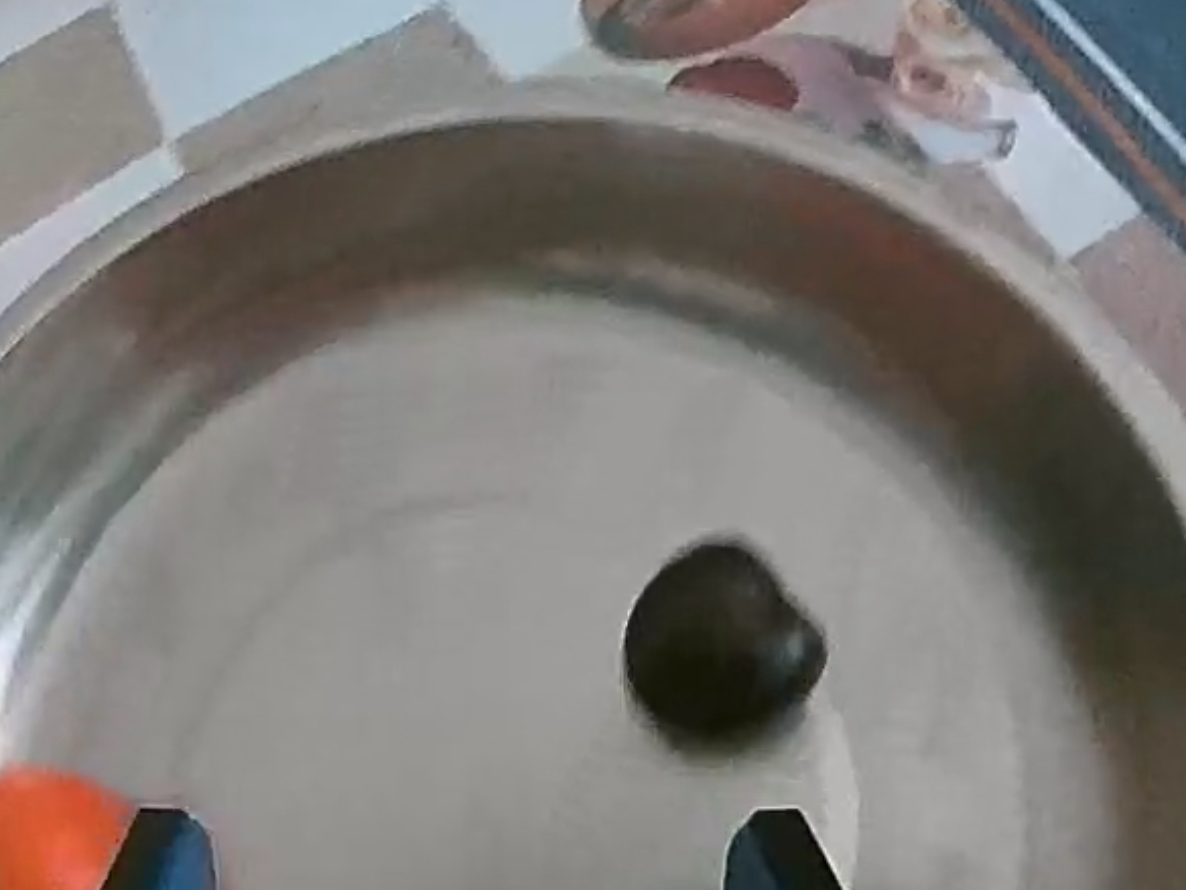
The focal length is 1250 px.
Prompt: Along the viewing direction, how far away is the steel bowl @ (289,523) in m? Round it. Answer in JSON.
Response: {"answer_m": 0.21}

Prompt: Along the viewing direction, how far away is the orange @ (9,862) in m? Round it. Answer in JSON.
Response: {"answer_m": 0.17}

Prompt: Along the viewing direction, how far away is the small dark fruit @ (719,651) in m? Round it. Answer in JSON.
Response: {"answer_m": 0.17}

